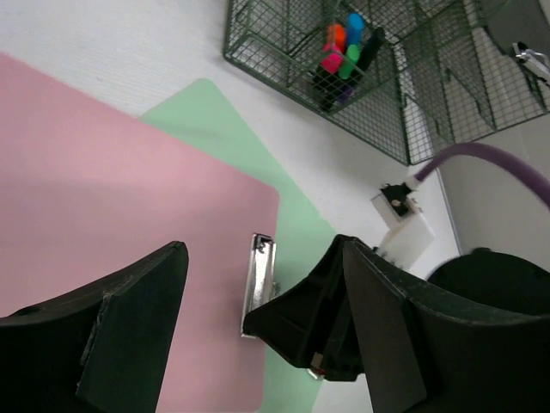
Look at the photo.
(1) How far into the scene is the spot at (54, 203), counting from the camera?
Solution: About 235 mm.
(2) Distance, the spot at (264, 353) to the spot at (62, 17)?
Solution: About 335 mm.
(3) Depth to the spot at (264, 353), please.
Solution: About 309 mm.
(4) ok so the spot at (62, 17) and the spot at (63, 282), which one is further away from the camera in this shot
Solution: The spot at (62, 17).
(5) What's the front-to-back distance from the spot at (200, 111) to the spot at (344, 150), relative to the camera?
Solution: About 150 mm.
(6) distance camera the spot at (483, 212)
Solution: About 687 mm.
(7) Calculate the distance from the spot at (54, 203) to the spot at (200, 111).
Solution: About 162 mm.
